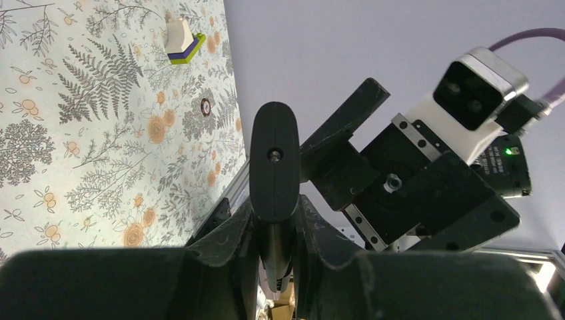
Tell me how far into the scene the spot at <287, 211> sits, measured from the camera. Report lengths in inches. Depth: 3.5in.
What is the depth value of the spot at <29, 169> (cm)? Somewhere near 28.1cm.
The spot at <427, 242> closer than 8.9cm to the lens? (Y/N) N
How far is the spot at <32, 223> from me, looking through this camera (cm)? Around 28.5cm.
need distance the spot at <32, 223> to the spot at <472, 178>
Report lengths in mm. Estimated: 394mm.
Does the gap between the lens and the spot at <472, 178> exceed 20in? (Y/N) N
